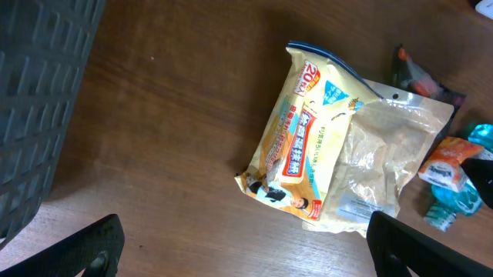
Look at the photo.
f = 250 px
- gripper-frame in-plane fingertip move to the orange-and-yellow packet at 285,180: 4.6 cm right and 10.4 cm down
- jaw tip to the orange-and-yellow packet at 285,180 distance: 20.9 cm
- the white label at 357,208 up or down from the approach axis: down
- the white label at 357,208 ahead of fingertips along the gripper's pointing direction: 20.1 cm
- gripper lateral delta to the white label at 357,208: 15.4 cm right
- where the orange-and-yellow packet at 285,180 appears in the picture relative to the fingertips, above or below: above
